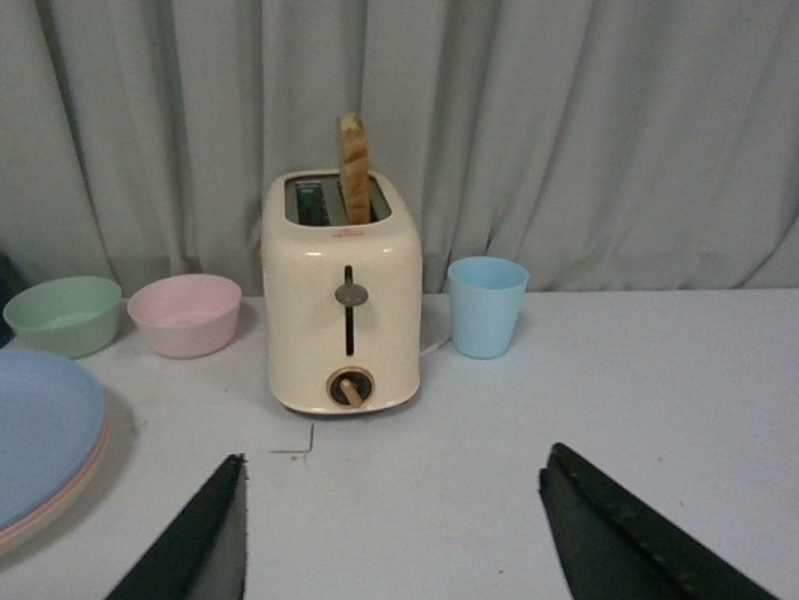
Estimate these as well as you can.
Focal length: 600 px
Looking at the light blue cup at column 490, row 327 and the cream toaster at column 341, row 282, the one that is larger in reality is the cream toaster.
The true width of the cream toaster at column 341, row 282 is 0.123 metres.
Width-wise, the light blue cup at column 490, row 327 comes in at 0.066 metres.
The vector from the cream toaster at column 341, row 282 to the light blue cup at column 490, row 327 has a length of 0.201 metres.
